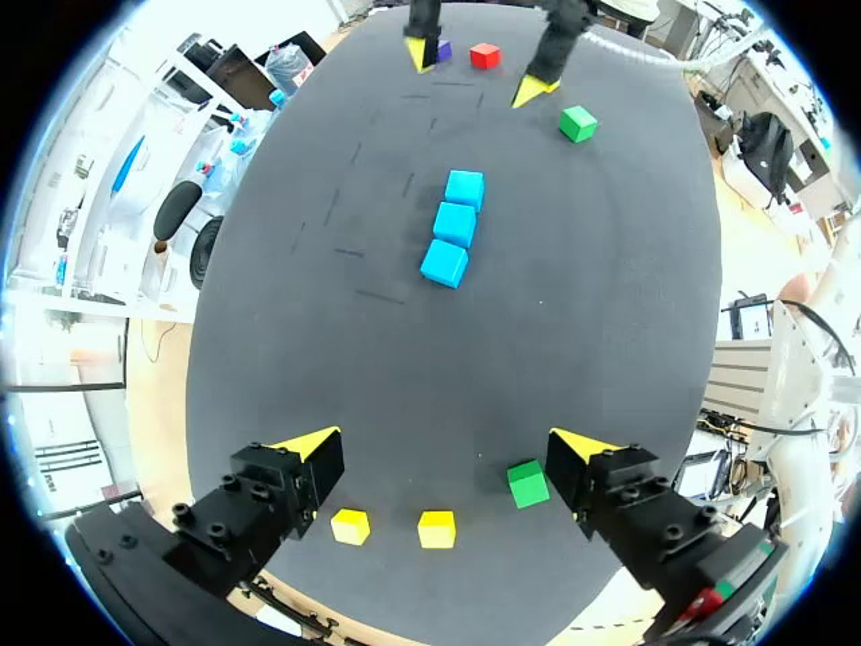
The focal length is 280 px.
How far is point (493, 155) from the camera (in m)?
0.259
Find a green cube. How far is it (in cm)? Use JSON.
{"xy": [579, 124], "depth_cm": 21.5}
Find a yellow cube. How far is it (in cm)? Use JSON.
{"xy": [437, 530], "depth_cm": 21.3}
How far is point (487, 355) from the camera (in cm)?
24.9
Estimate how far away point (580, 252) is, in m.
0.240
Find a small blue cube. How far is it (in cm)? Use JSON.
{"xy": [444, 265], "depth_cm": 23.1}
